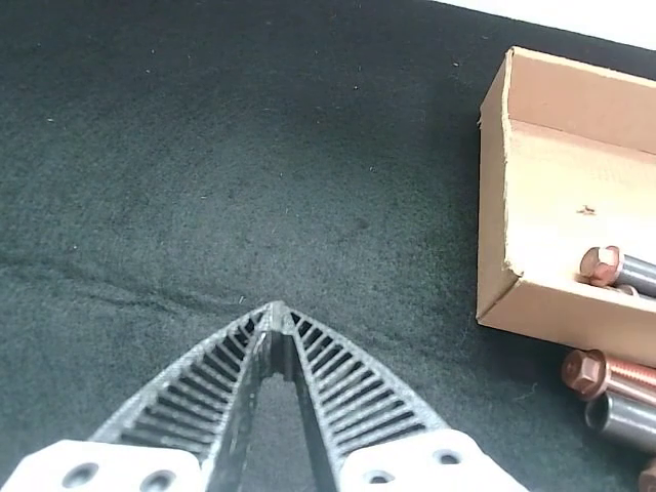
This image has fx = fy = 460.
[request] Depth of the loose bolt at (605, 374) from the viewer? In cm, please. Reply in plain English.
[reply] Depth: 16.1 centimetres.
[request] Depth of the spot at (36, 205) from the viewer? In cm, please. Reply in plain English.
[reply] Depth: 18.0 centimetres.
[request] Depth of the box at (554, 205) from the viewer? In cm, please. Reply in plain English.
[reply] Depth: 22.0 centimetres.
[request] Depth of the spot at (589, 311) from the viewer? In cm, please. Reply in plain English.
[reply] Depth: 15.5 centimetres.
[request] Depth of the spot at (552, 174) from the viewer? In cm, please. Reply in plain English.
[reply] Depth: 23.3 centimetres.
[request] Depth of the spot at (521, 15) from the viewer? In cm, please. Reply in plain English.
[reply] Depth: 33.6 centimetres.
